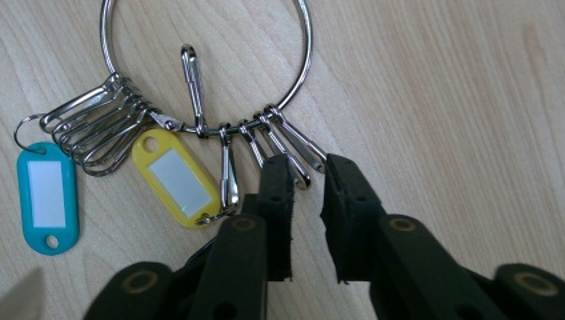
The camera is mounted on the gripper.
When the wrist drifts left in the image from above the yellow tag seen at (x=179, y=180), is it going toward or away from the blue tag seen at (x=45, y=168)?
toward
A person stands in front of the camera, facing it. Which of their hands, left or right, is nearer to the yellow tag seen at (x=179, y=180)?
right
